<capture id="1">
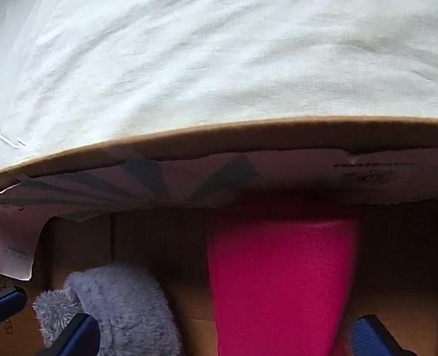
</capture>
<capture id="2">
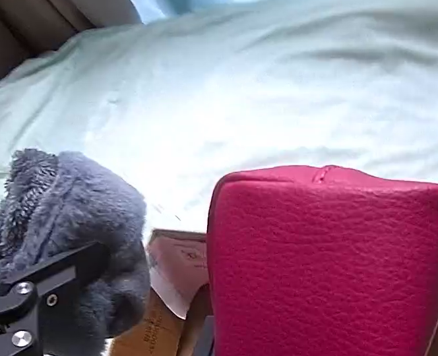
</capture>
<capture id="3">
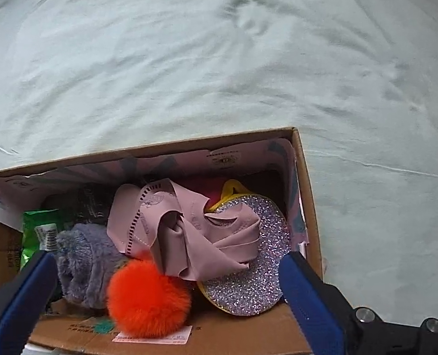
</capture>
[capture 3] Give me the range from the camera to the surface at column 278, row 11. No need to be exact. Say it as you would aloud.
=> Thirty-four centimetres.
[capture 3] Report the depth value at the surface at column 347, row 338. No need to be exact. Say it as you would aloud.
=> Seven centimetres.
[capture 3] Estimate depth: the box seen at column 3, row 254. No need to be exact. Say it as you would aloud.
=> Twenty-four centimetres.
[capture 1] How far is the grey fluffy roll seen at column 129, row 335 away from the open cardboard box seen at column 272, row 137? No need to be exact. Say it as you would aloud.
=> Twelve centimetres.
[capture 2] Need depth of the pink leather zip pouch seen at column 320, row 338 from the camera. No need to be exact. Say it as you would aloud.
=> Eight centimetres.
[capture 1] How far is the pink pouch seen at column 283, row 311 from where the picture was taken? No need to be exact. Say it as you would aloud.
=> Eleven centimetres.
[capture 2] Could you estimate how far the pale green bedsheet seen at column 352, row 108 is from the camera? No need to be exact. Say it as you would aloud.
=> Fifty-one centimetres.
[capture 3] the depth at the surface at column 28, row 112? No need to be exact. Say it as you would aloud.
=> Thirty-six centimetres.
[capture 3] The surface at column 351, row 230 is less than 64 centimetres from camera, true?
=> Yes.
